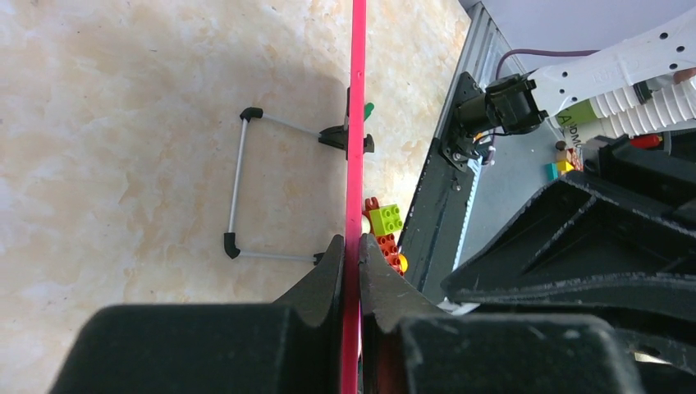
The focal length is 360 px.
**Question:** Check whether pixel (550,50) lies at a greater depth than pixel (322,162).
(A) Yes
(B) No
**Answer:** (A)

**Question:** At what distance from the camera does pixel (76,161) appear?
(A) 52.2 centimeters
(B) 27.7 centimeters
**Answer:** (B)

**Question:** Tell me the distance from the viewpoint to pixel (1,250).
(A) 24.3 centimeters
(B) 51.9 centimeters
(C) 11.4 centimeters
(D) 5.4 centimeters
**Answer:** (A)

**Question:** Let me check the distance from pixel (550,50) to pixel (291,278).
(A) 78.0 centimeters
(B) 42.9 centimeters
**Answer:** (A)

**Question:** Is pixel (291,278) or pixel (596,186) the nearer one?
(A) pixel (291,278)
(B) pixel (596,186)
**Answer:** (B)

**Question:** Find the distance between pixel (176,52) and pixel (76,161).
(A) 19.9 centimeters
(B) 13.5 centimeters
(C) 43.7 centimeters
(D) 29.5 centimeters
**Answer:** (B)

